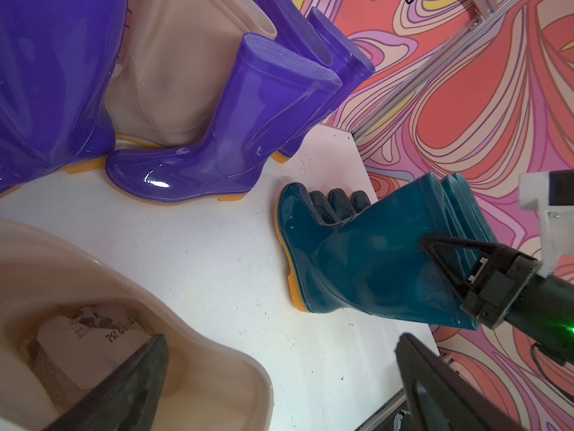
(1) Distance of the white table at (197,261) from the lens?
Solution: 398 mm.
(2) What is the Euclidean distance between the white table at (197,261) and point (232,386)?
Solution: 273 mm.
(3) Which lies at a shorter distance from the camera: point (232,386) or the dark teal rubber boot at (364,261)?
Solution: Point (232,386).
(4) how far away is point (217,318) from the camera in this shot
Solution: 382 mm.
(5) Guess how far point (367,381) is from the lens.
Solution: 499 mm.
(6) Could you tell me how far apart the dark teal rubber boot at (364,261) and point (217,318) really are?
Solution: 245 mm.
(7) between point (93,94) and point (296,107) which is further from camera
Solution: Point (296,107).
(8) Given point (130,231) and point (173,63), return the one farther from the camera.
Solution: Point (130,231).
